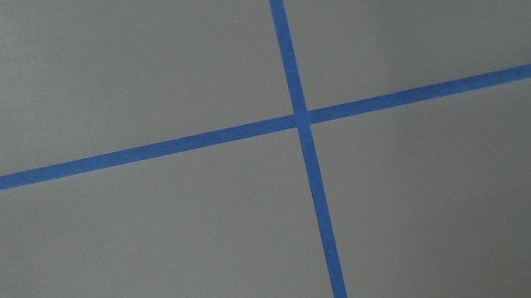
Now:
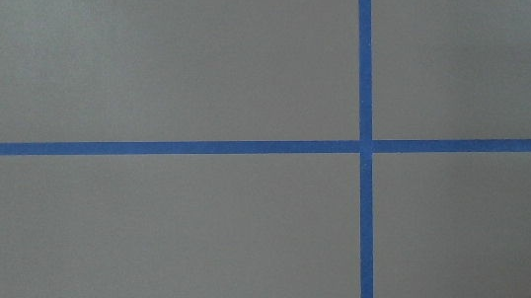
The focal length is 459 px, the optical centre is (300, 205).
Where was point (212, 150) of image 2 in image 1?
[139, 157]
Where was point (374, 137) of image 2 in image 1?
[309, 107]
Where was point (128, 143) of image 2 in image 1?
[47, 168]
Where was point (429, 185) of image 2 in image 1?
[377, 146]
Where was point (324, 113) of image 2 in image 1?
[250, 93]
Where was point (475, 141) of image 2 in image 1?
[415, 90]
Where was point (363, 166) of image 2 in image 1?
[304, 140]
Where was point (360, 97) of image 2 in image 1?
[285, 67]
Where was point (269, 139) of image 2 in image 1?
[198, 132]
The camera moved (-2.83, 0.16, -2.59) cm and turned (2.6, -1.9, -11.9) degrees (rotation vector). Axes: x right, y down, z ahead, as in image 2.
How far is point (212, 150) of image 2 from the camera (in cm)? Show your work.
In image 1: (139, 157)
Lens distortion: small
Corrected for the turn = (139, 157) rotated by (-2.6, 1.9, 11.9) degrees = (168, 148)
Disparity in x = 168 - 212 = -44 px
Pixels from centre = 168 - 300 = -132 px
Depth = (focal length * move right - pixels from centre * move ahead) / disparity = (459 * (-2.83) - (-132) * (-2.59)) / (-44) = (-1298.97 - 341.88) / (-44) = -1640.85 / (-44) = 37.3 cm
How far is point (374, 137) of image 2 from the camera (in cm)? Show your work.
In image 1: (309, 107)
Lens distortion: small
Corrected for the turn = (309, 107) rotated by (-2.6, 1.9, 11.9) degrees = (342, 134)
Disparity in x = 342 - 374 = -32 px
Pixels from centre = 342 - 300 = 42 px
Depth = (focal length * move right - pixels from centre * move ahead) / disparity = (459 * (-2.83) - 42 * (-2.59)) / (-32) = (-1298.97 - (-108.78)) / (-32) = -1190.19 / (-32) = 37.2 cm
